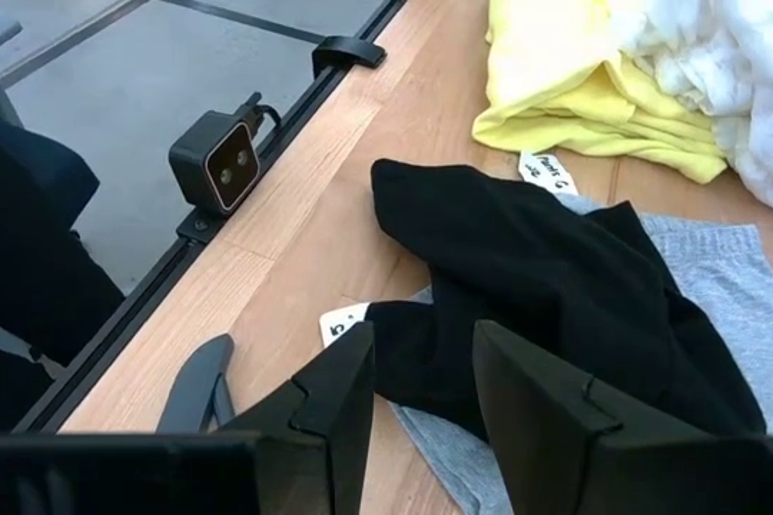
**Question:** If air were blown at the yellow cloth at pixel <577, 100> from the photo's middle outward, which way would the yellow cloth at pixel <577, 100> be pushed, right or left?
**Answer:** right

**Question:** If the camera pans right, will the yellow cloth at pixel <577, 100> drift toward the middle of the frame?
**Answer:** yes

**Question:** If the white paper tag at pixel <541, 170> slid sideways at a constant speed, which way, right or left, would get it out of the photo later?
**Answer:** left

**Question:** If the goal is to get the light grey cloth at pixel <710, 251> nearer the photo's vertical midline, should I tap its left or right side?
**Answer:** right

